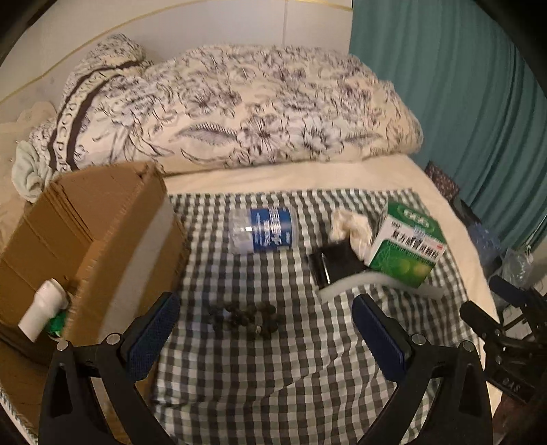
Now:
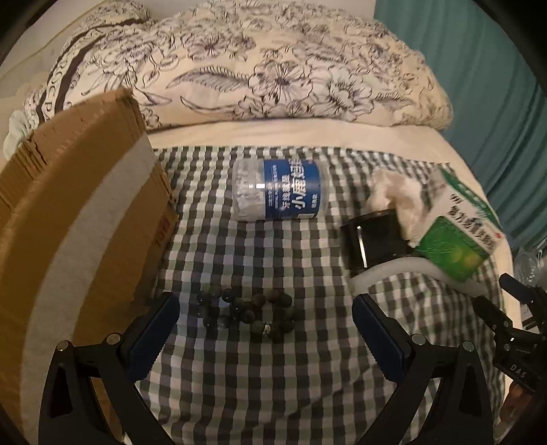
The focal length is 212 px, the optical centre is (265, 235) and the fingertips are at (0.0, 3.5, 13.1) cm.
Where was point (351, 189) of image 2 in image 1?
[320, 224]
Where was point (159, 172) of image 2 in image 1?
[176, 221]
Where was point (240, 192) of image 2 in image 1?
[234, 233]
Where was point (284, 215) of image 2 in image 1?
[267, 249]
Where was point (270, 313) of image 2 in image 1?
[260, 318]
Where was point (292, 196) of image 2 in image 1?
[271, 235]
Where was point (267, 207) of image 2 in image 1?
[254, 244]
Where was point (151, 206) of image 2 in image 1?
[173, 247]
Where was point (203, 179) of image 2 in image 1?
[205, 222]
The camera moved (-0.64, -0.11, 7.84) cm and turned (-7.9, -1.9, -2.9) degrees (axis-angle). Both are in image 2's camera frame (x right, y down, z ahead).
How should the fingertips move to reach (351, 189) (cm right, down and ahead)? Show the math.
Match in image 1: (320, 224)
Lens distortion: too large to triangulate
Estimated depth ≈ 24.1 cm
Right of the camera ≈ 10.7 cm
Down from the camera ≈ -5.6 cm
Offset = (right, down, depth) - fingertips = (10.7, -5.6, 24.1) - (0.0, 3.5, 13.1) = (10.7, -9.1, 11.0) cm
Between the fingers? no
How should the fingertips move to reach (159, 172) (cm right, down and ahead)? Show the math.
Match in image 1: (176, 221)
Lens distortion: too large to triangulate
Estimated depth ≈ 16.0 cm
Right of the camera ≈ -9.1 cm
Down from the camera ≈ -5.4 cm
Offset = (right, down, depth) - fingertips = (-9.1, -5.4, 16.0) - (0.0, 3.5, 13.1) = (-9.1, -8.9, 2.9) cm
Between the fingers? no
